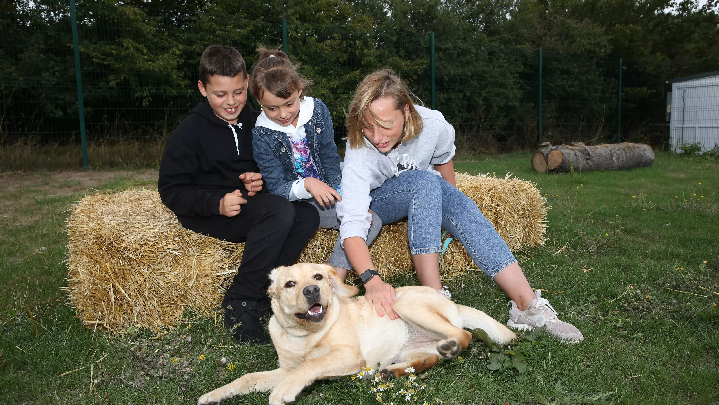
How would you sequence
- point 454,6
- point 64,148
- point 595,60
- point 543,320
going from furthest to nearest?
point 454,6
point 595,60
point 64,148
point 543,320

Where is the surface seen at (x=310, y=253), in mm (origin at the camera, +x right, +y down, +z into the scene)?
(-387, 406, 3656)

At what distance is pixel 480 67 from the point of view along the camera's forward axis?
1309 centimetres

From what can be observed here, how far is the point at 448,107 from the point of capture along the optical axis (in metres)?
12.8

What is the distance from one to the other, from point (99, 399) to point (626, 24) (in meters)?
24.7

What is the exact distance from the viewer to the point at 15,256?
4.24m

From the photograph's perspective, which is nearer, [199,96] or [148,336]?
[148,336]

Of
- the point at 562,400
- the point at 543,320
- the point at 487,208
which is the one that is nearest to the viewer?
the point at 562,400

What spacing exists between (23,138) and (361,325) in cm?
883

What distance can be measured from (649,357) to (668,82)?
1504 cm

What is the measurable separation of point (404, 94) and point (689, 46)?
23.4 meters

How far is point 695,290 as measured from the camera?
3.17 meters

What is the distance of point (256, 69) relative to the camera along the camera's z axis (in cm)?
317

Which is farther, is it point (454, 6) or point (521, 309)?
point (454, 6)

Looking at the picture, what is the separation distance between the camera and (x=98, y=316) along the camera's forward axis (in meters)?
3.03

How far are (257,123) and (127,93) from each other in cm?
761

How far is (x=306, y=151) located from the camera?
11.1 feet

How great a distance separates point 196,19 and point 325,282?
8.76 meters

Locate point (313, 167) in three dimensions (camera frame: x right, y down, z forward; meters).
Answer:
(-0.35, -0.27, 3.49)

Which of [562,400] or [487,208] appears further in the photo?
[487,208]

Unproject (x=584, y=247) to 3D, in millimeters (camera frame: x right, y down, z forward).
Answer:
(2129, 422, 4379)

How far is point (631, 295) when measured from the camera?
125 inches

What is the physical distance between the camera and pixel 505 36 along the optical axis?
17.9 meters
